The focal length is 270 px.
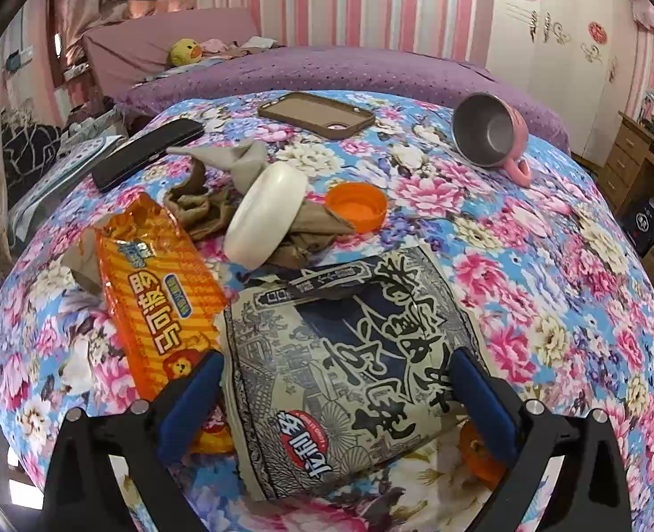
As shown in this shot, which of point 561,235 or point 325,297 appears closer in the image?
point 325,297

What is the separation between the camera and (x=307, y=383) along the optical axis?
9.5 centimetres

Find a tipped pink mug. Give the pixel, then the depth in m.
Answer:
[490, 130], 0.219 m

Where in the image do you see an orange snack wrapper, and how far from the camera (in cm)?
(157, 293), 12.8 cm

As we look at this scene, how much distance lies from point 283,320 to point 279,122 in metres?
0.269

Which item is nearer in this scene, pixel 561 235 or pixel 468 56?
pixel 561 235

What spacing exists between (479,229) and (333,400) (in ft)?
0.488

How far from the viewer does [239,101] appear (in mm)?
355

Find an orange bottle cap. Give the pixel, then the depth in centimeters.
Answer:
[357,207], 17.4 centimeters

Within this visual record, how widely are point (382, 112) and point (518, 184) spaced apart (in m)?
0.183

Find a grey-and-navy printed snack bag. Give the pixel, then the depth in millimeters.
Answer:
(348, 360), 102 millimeters

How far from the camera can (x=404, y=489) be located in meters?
0.075

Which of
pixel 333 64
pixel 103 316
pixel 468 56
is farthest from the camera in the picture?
pixel 468 56

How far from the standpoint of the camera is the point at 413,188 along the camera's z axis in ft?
0.656

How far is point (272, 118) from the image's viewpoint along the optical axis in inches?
11.82

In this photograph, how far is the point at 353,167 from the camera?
8.71 inches

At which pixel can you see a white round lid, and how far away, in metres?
(265, 212), 0.118 metres

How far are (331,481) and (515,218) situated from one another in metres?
0.211

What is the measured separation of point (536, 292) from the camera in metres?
0.132

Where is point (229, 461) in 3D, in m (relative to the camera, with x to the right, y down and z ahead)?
(-0.039, 0.076, 0.082)

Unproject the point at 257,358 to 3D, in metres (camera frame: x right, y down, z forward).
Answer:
(-0.027, 0.036, 0.101)

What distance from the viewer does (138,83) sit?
105.9cm
